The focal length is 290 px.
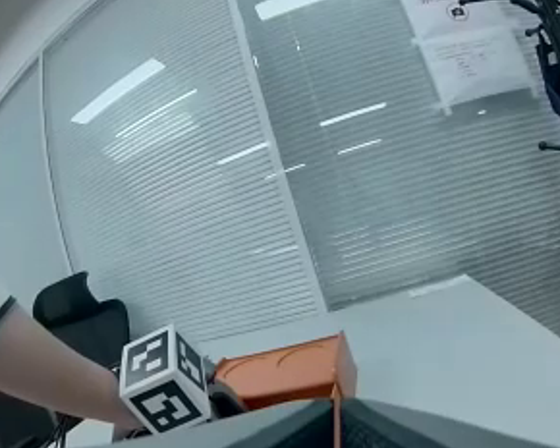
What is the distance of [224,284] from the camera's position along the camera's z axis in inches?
40.29

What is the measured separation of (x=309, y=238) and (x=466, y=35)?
839mm

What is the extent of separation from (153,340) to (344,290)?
0.71m

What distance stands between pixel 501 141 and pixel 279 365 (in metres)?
0.89

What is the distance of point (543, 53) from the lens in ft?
1.68

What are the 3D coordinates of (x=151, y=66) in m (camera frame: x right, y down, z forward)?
(-0.528, -0.631, 1.101)

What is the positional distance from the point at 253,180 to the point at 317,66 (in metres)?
0.43

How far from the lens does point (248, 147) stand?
3.195 ft

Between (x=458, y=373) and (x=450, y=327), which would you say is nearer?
(x=458, y=373)

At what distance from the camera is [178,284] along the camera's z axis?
1088 millimetres

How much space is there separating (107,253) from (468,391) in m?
1.35

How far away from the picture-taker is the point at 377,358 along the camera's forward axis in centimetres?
49.9

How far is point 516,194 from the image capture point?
28.41 inches

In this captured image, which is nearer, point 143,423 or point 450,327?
point 143,423

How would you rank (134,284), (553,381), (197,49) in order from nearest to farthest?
(553,381) < (197,49) < (134,284)

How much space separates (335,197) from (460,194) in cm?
39.3

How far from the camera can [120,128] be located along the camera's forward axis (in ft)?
3.78

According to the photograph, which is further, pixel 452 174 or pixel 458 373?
pixel 452 174

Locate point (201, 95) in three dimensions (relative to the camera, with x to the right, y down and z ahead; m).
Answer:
(-0.289, -0.461, 1.026)

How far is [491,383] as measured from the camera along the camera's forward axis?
0.931ft

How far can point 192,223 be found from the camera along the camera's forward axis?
3.454 ft

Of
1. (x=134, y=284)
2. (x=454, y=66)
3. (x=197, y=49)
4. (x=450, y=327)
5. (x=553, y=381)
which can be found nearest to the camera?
(x=553, y=381)

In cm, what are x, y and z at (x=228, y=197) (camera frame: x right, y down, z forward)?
(-17.4, -8.9, 100.1)
